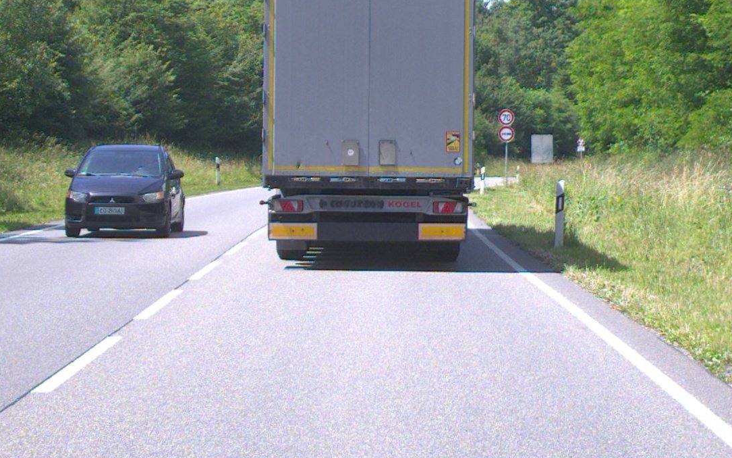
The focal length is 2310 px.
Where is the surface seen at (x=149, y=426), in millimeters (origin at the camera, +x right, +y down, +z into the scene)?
(-1145, 1037, 12306)

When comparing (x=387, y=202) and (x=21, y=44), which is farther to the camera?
(x=21, y=44)

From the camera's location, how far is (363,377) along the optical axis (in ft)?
49.2

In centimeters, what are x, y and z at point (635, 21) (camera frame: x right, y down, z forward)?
(885, -678, 7570)

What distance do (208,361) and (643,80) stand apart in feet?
195

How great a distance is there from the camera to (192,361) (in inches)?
636

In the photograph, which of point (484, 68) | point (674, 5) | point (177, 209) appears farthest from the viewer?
point (674, 5)

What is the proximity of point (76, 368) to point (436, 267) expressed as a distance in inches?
533

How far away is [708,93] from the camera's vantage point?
61.1 m

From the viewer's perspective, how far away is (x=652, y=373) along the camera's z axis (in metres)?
15.5

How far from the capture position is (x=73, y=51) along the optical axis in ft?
254

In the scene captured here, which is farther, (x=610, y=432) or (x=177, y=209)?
(x=177, y=209)

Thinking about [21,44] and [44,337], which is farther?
[21,44]

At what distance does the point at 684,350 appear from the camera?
17.2m

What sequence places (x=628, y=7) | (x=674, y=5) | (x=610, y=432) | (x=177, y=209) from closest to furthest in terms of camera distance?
(x=610, y=432), (x=177, y=209), (x=674, y=5), (x=628, y=7)

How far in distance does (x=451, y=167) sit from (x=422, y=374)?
12.0m

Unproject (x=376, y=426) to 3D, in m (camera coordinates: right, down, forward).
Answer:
(0.06, 1.06, 12.49)

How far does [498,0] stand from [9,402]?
47.3 ft

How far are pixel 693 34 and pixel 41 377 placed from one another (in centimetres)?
4702

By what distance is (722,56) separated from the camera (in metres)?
60.1

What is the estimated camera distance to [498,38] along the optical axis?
88.6 ft

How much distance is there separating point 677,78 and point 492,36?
37441mm

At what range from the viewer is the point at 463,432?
12233 mm
